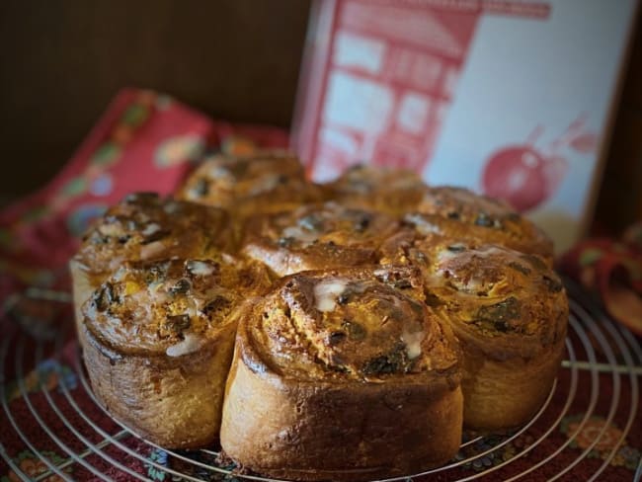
(1) What distance separates the round pull-apart bun cake at x=319, y=317 from the camera? Measure in cm. Roughly is fine. Don't use digits.
Solution: forty-two centimetres
(2) Given 30 centimetres, is the baked spiral dough at x=163, y=348 nearer the camera than that?
Solution: no
(3) From where this photo was taken, how far away is pixel x=332, y=226? Measure in cm. Roughly is fine. Don't use digits.
Solution: fifty centimetres
(4) distance from camera to pixel x=549, y=77? Measure in cm. Roughly is fine. Don't use digits.
Solution: sixty-three centimetres
